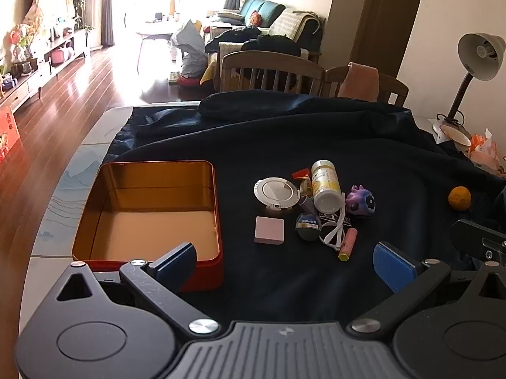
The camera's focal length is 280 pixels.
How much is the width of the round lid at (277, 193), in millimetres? about 72mm
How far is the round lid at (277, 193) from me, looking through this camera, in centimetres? about 43.7cm
